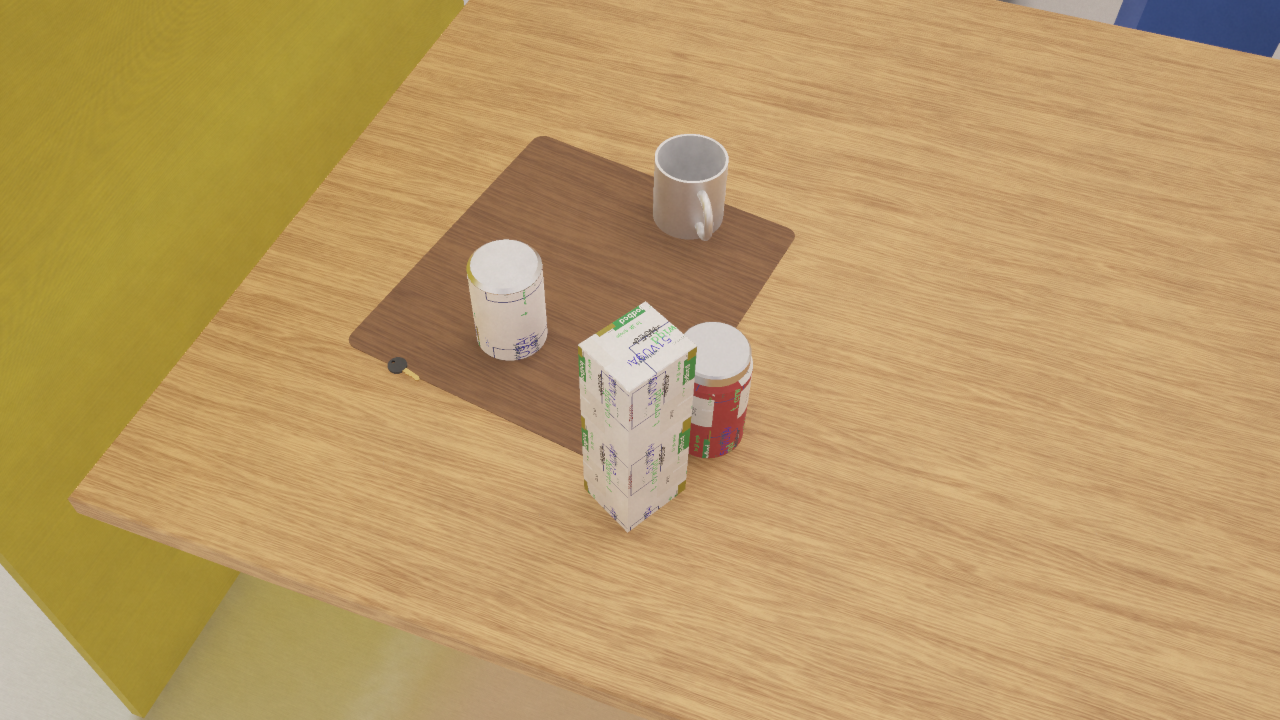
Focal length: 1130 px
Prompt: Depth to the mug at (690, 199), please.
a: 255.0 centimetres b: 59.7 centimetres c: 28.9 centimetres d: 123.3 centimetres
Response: d: 123.3 centimetres

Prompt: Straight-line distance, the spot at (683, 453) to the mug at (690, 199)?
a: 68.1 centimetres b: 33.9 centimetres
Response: b: 33.9 centimetres

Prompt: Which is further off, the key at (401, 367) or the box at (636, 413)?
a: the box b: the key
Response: b: the key

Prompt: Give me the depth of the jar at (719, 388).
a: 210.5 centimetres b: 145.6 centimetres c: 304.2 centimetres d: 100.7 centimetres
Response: d: 100.7 centimetres

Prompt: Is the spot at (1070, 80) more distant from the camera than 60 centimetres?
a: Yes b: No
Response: a: Yes

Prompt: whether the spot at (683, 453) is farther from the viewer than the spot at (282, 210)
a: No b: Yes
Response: a: No

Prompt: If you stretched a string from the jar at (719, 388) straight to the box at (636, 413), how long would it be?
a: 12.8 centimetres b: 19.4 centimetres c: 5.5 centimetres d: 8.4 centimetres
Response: a: 12.8 centimetres

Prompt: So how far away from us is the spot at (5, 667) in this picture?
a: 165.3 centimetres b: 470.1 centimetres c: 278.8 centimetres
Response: a: 165.3 centimetres

